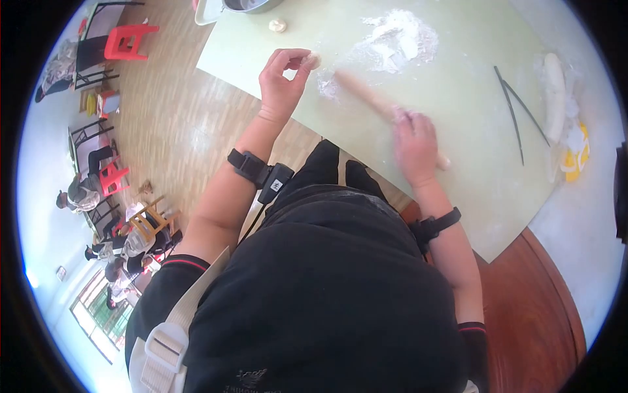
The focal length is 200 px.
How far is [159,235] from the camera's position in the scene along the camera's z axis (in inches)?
49.25

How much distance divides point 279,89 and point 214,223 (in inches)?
8.49

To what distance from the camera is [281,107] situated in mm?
269

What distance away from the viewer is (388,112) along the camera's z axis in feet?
1.118

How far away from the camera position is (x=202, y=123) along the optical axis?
113.8cm

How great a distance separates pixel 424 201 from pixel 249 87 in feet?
1.316

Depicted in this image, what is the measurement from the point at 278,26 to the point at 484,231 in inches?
27.34

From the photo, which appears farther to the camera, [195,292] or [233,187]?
[233,187]

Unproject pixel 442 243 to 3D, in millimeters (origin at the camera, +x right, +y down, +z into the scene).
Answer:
(197, 85, 289)

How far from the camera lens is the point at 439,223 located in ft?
1.031

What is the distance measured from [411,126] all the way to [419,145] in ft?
0.115

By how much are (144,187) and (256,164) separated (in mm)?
2011

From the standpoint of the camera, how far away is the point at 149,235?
3.884 ft

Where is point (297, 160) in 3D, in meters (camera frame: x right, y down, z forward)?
(-0.165, -0.192, 1.196)

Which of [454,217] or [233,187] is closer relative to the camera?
[233,187]

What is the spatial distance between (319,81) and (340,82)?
0.039m

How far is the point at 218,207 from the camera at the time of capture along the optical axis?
26.5 cm

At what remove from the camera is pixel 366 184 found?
0.955 m

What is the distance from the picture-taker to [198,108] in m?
1.094

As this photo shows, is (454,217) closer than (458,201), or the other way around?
(454,217)

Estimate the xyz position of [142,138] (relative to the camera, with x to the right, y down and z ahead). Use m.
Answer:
(-1.717, -0.512, 1.257)
